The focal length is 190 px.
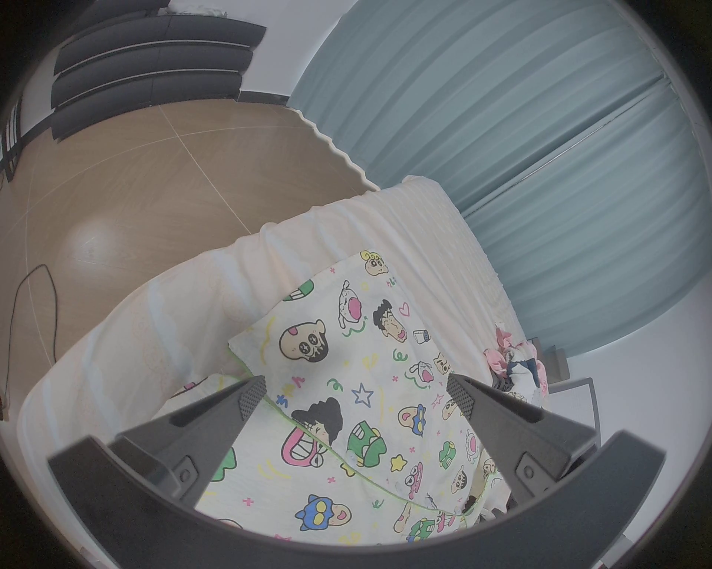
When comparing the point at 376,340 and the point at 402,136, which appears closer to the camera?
the point at 376,340

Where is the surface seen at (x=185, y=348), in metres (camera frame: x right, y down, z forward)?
(-0.130, 0.050, 0.113)

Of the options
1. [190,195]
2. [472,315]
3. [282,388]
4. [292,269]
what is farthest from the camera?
[190,195]

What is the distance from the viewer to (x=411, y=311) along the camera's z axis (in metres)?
0.299

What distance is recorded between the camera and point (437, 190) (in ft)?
2.649

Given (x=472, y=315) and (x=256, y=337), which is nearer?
(x=256, y=337)

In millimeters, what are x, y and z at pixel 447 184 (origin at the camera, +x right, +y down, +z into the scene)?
(596, -643, 1074)

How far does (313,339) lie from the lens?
180 millimetres

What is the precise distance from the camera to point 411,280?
0.342 metres

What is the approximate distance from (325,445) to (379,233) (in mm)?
323

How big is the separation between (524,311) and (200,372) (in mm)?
1837

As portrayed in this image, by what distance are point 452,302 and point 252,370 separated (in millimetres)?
412

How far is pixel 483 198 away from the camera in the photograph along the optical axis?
97.5 cm

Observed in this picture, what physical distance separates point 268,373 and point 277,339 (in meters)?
0.032

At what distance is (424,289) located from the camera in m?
0.355

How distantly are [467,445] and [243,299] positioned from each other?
0.433 m

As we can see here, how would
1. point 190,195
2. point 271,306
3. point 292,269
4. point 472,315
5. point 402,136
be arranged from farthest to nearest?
point 402,136 → point 190,195 → point 472,315 → point 292,269 → point 271,306

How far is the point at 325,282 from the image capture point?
0.223 meters

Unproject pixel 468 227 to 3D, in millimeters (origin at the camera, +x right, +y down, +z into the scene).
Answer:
(604, -299, 904)

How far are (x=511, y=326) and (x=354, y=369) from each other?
0.954m

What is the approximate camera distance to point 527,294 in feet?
3.710

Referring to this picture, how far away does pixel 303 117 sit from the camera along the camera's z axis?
123.7cm

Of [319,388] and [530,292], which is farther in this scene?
[530,292]
